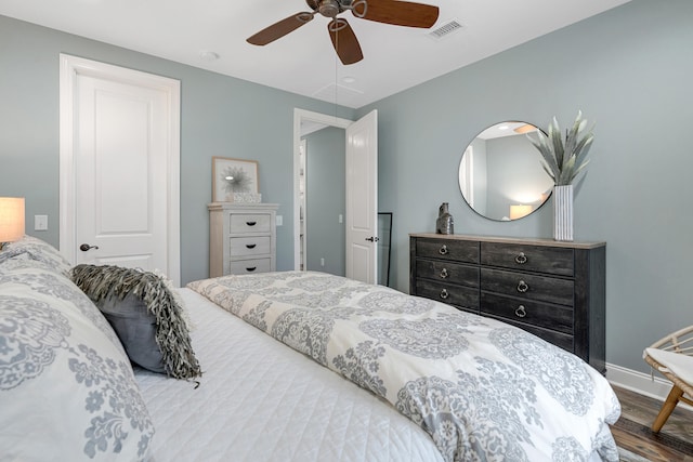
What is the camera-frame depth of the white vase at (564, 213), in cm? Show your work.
Opposite edges: (562, 185), (563, 241)
Physical span parallel to the image plane: about 37.9 cm
Span in the image = sqrt((563 - 562)^2 + (241 - 185)^2) = 56 px
Focal length: about 340 px
Depth = focal length * physical span / span in the image = 340 * 37.9 / 56 = 230.1 cm
